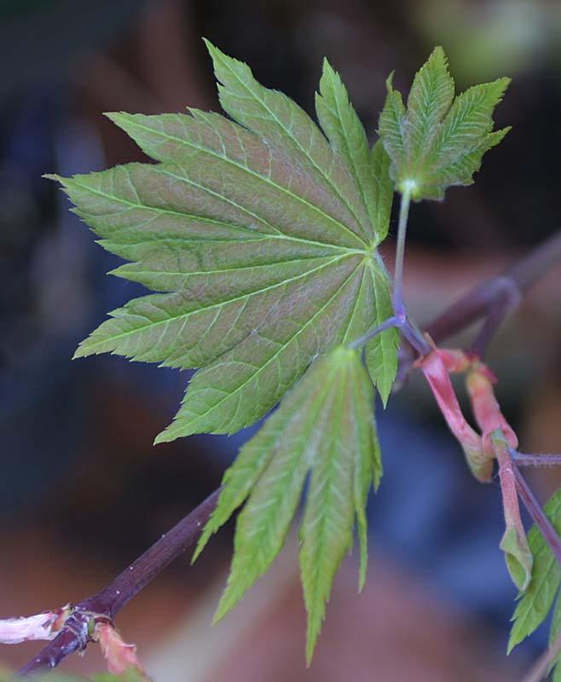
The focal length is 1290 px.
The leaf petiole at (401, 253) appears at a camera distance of 174mm.
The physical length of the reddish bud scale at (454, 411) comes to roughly 19mm.
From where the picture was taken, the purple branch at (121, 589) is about 164mm away.
